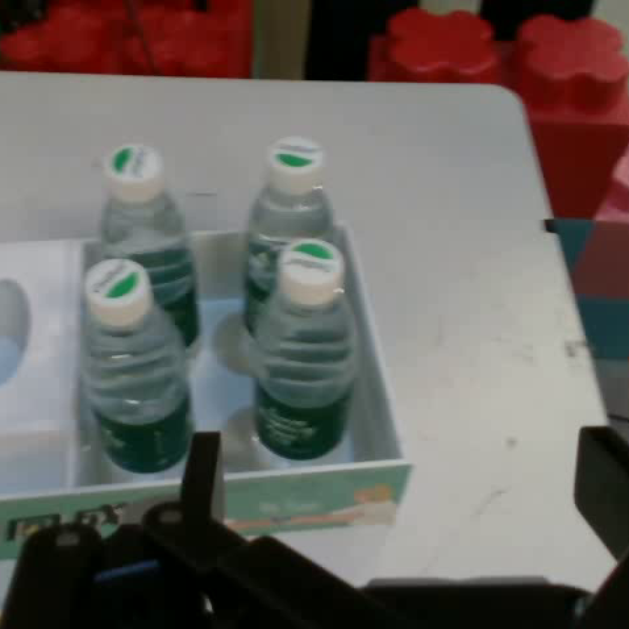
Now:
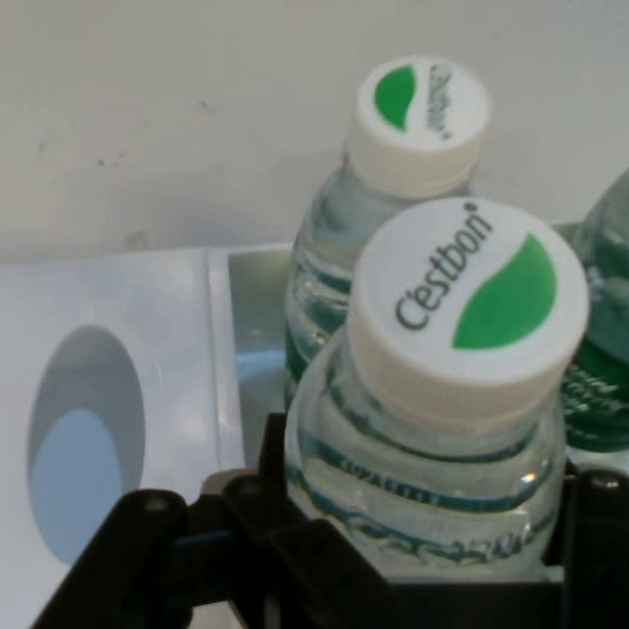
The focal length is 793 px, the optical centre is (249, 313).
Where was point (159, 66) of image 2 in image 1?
[69, 134]
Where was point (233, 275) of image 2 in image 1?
[88, 254]
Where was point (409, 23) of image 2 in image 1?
[234, 108]
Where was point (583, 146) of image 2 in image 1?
[328, 188]
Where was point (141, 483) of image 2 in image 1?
[26, 353]
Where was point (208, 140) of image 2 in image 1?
[96, 181]
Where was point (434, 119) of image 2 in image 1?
[137, 169]
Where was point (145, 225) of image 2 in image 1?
[52, 233]
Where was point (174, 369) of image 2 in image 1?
[48, 299]
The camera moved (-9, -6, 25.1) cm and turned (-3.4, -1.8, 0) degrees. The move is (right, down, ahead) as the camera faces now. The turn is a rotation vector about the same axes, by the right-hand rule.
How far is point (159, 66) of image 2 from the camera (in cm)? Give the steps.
Same point in image 1: (69, 134)
Lens distortion: small
Without the rotation = (69, 134) rotated by (3.4, 1.8, 0) degrees = (92, 85)
Disparity in x = 92 - 159 = -67 px
Pixels from centre = 92 - 249 = -157 px
Depth = (focal length * move right - pixels from centre * move ahead) / disparity = (793 * (-9) - (-157) * 25.1) / (-67) = (-7137 - (-3940.7)) / (-67) = -3196.3 / (-67) = 47.7 cm
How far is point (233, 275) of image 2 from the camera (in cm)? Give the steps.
Same point in image 1: (88, 254)
Lens distortion: small
Without the rotation = (88, 254) rotated by (3.4, 1.8, 0) degrees = (113, 207)
Disparity in x = 113 - 233 = -120 px
Pixels from centre = 113 - 249 = -136 px
Depth = (focal length * move right - pixels from centre * move ahead) / disparity = (793 * (-9) - (-136) * 25.1) / (-120) = (-7137 - (-3413.6)) / (-120) = -3723.4 / (-120) = 31.0 cm
